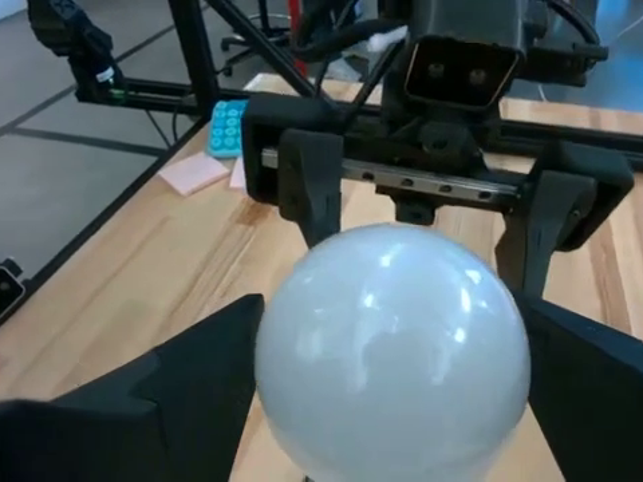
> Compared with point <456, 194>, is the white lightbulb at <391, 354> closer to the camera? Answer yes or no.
yes
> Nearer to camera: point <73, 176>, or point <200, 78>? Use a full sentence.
Comparing how far point <73, 176> and point <200, 78> are from the camera, the nearer is point <200, 78>.
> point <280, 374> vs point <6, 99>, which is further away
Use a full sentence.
Comparing point <280, 374> with point <6, 99>, the object at greater depth is point <6, 99>.
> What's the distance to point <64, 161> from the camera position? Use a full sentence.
Point <64, 161> has a depth from the camera of 243.3 cm.
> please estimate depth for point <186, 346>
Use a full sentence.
The camera sees point <186, 346> at a depth of 7.8 cm.
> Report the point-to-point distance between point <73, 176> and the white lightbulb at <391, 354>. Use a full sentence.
The 3D distance between point <73, 176> and the white lightbulb at <391, 354> comes to 260.6 cm.
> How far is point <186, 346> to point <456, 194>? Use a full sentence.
In the real scene, point <186, 346> and point <456, 194> are separated by 17.0 cm, point to point.
